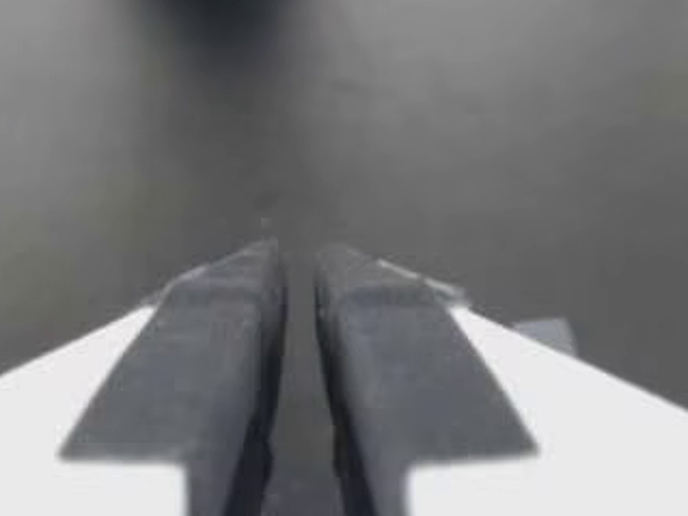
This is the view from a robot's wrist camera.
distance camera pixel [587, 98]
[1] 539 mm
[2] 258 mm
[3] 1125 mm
[1] 539 mm
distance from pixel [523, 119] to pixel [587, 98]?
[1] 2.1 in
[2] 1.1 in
[2] 1.1 in
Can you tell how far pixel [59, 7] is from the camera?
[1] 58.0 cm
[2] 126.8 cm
[1] 58.0 cm
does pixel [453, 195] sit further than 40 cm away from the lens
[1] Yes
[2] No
[1] Yes
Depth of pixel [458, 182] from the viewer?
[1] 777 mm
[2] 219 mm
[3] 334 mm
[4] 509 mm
[4] 509 mm
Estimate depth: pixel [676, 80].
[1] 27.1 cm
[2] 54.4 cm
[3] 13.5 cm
[2] 54.4 cm
